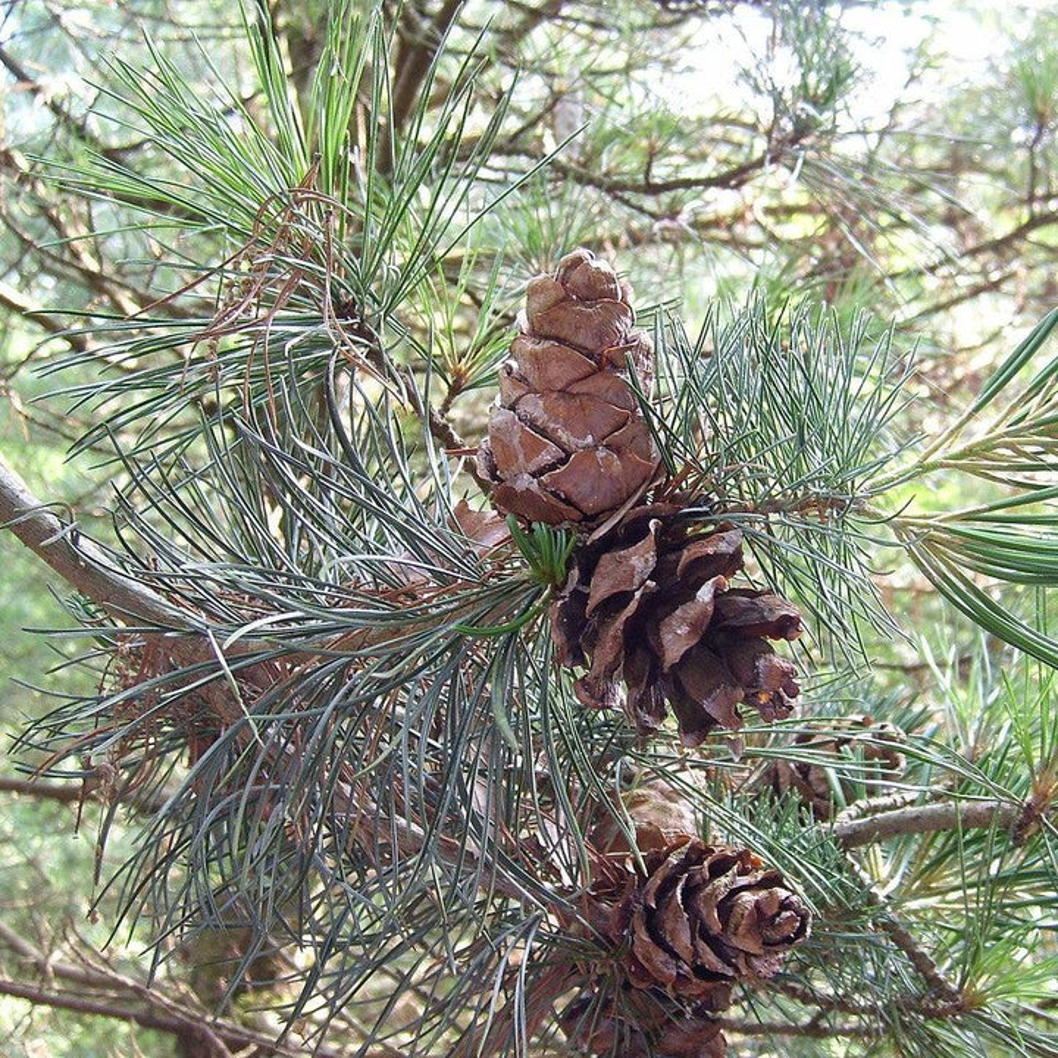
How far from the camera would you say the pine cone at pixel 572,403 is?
386 mm.

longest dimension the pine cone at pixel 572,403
63 mm.

